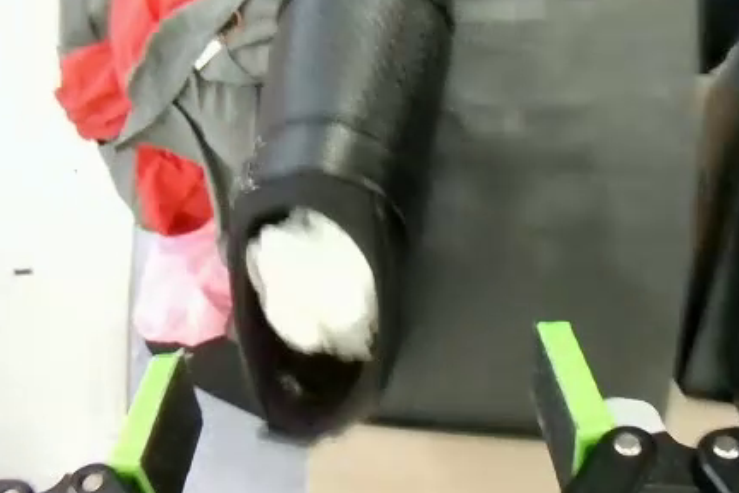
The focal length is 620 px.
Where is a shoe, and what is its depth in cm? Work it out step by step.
Location: (360, 50)
Opposite edges: (256, 129), (428, 160)
Size in pixels = √((428 − 256)² + (160 − 129)²) = 175 px
True size ≈ 7.3 cm
Depth = focal length × true size ÷ size in pixels = 620 × 7.3 ÷ 175 = 25.9 cm
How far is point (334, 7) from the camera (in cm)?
25.8
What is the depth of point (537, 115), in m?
0.289
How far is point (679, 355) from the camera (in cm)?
28.6
